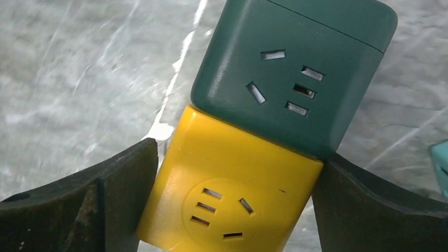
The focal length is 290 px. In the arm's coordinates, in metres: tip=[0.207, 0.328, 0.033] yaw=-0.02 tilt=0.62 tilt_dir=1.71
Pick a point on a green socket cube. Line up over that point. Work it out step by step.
Green socket cube: pixel (301, 38)
Spot straight below the gripper: (231, 144)
Gap right in the picture ≈ 0.030 m
Gap up in the picture ≈ 0.054 m
Picture right, in the arm's axes = (cos(yaw), sin(yaw)) = (cos(-0.02), sin(-0.02)) = (1.000, -0.020)
Picture up, in the arm's axes = (-sin(yaw), cos(yaw)) = (0.020, 1.000)
Move = gap right × picture right + gap up × picture up = 0.030 × (1.000, -0.020) + 0.054 × (0.020, 1.000) = (0.031, 0.053) m
Target = tip + move = (0.207, 0.328) + (0.031, 0.053) = (0.238, 0.381) m
Distance to move = √(0.031² + 0.053²) = 0.061 m
Lined up to begin with (within 0.02 m)? 0.061 ≥ 0.02, so no
